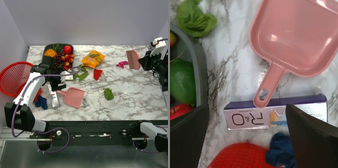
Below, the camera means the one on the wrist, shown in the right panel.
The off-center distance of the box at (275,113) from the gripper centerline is 0.04 meters right.
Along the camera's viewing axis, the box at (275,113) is 0.26 meters out.
